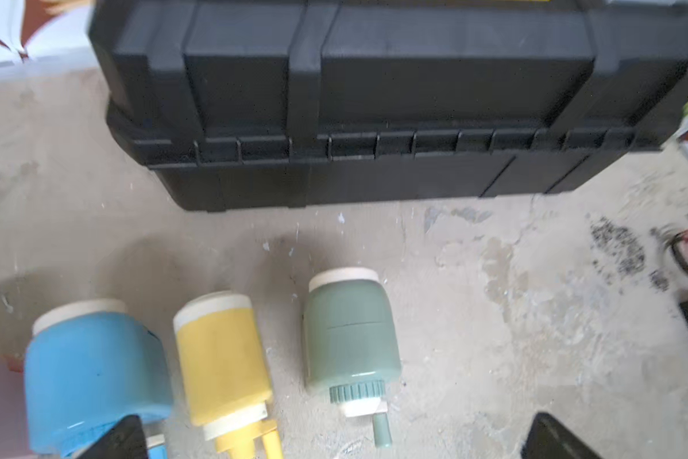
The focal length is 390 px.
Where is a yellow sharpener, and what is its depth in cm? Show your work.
Location: (221, 358)
Edges: (184, 390), (269, 375)
Apparent size = √((269 - 184)² + (390 - 375)²) = 86 px
True size ≈ 4.6 cm
Depth = focal length × true size / apparent size = 390 × 4.6 / 86 = 20.9 cm
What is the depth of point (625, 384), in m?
0.321
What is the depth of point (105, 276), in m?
0.306
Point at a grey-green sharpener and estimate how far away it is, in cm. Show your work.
Location: (351, 343)
Edges: (303, 361), (399, 355)
Apparent size = √((399 - 303)² + (361 - 355)²) = 96 px
True size ≈ 5.8 cm
Depth = focal length × true size / apparent size = 390 × 5.8 / 96 = 23.6 cm
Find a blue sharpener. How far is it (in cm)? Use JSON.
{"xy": [95, 375], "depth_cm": 20.2}
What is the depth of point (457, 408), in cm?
29.7
